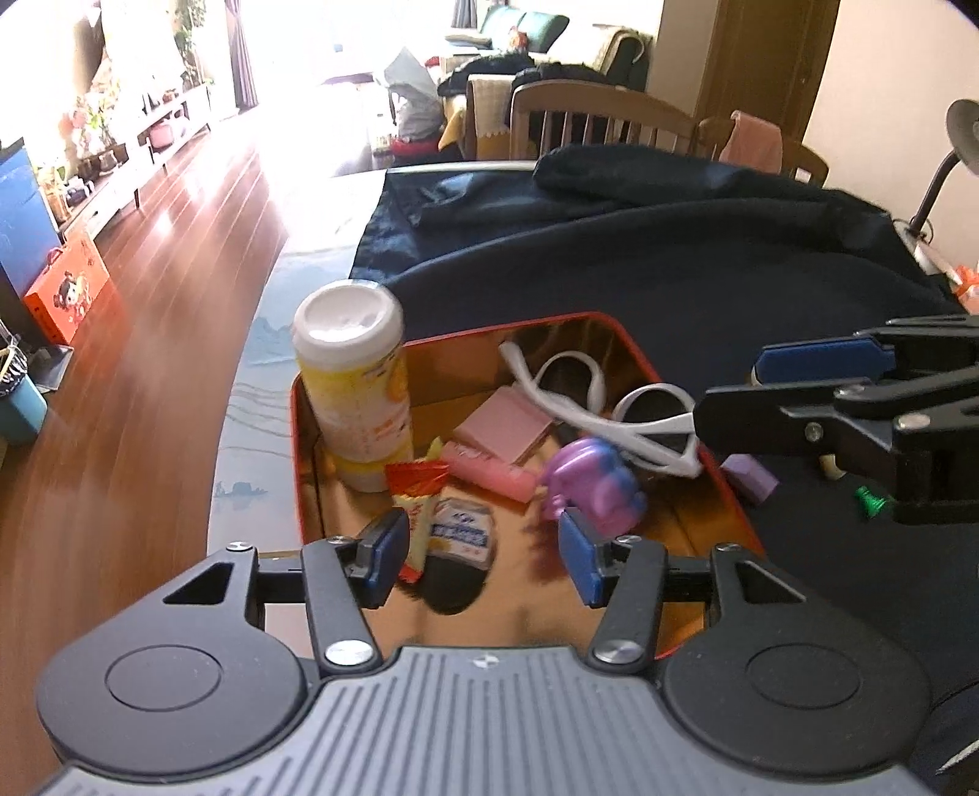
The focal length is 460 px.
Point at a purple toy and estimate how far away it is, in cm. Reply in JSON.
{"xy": [595, 485], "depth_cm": 19.7}
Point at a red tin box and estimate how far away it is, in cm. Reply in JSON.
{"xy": [617, 326], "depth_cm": 25.3}
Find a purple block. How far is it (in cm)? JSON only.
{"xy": [750, 478], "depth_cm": 24.9}
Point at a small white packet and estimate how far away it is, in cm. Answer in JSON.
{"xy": [461, 537], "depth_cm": 21.1}
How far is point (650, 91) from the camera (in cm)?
170.2
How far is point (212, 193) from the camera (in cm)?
219.3
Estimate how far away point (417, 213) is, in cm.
41.8
